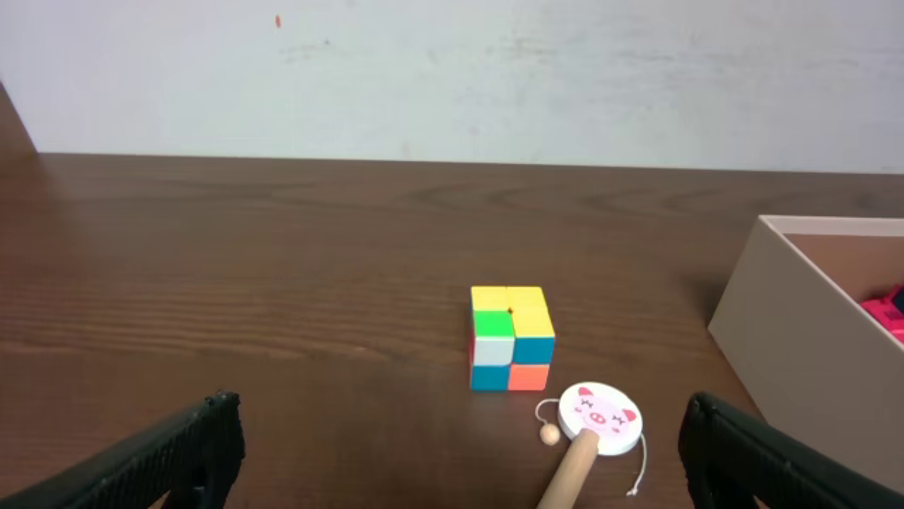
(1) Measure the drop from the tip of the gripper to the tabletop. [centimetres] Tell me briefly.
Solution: The drop is 17 centimetres.
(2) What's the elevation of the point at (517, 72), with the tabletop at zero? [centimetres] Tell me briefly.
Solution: Its height is 12 centimetres.
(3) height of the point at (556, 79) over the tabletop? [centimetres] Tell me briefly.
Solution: It's 11 centimetres up.
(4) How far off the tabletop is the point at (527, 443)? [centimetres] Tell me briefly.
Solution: Its height is 0 centimetres.
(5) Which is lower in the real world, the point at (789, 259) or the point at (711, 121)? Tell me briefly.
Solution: It's the point at (711, 121).
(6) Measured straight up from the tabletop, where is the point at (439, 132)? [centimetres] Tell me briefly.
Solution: It's 4 centimetres up.
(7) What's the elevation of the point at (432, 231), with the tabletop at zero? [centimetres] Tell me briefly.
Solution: It's 0 centimetres up.
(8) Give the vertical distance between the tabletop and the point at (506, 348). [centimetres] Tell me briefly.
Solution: It's 4 centimetres up.
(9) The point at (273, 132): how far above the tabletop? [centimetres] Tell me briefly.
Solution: Its height is 3 centimetres.
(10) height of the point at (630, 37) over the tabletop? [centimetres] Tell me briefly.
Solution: It's 16 centimetres up.
